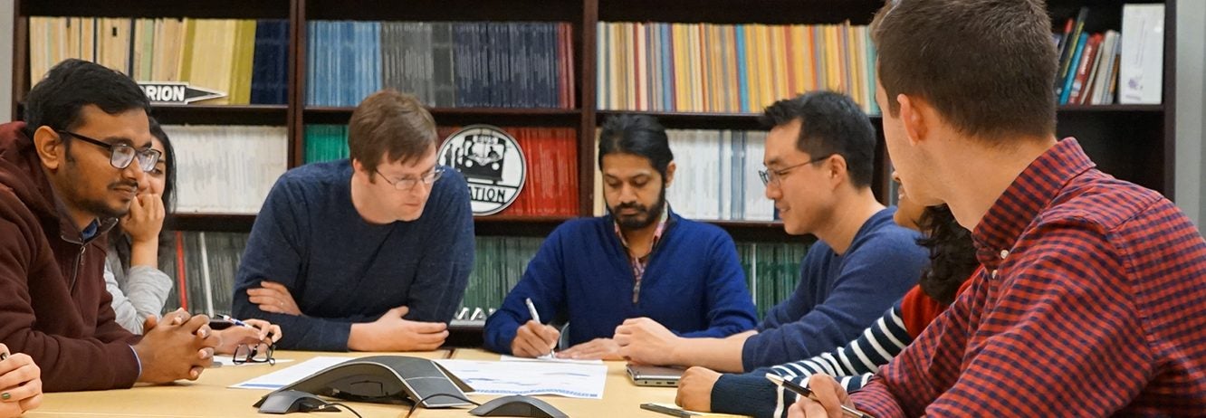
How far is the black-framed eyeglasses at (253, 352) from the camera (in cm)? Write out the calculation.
Endpoints: (230, 360), (276, 360)
Real span ≈ 9.5 cm
Span in pixels = 276 - 230 = 46 px
Focal length ≈ 1070 px
Depth = focal length · real span / span in pixels = 1070 · 9.5 / 46 = 221.0 cm
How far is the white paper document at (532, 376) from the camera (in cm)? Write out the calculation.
Endpoints: (439, 364), (607, 371)
Real span ≈ 31.7 cm
Span in pixels = √((607 - 439)² + (371 - 364)²) = 168 px
Depth = focal length · real span / span in pixels = 1070 · 31.7 / 168 = 201.9 cm
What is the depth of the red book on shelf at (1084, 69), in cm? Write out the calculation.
Endpoints: (1095, 33), (1069, 103)
Real span ≈ 23.4 cm
Span in pixels = √((1095 - 1069)² + (103 - 33)²) = 75 px
Depth = focal length · real span / span in pixels = 1070 · 23.4 / 75 = 333.8 cm
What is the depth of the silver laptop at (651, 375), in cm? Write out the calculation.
Endpoints: (625, 370), (682, 374)
Real span ≈ 10.9 cm
Span in pixels = √((682 - 625)² + (374 - 370)²) = 57 px
Depth = focal length · real span / span in pixels = 1070 · 10.9 / 57 = 204.6 cm
